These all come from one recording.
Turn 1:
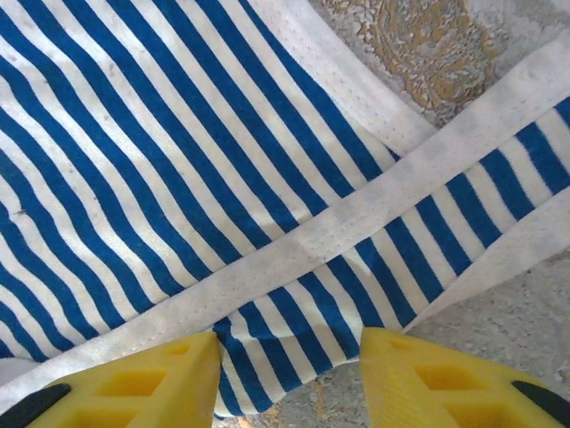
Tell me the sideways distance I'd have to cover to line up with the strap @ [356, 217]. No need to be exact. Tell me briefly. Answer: Something like 2cm right.
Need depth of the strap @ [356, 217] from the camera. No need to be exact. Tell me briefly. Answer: Looks like 10cm.
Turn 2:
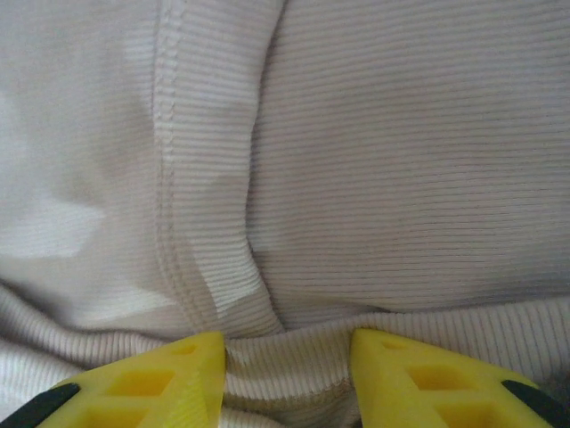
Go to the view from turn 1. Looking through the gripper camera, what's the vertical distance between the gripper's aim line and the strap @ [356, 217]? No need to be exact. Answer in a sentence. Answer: Jog 3cm up.
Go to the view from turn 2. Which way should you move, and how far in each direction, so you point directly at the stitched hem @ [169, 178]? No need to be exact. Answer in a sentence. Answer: Correction is 3cm left and 4cm up.
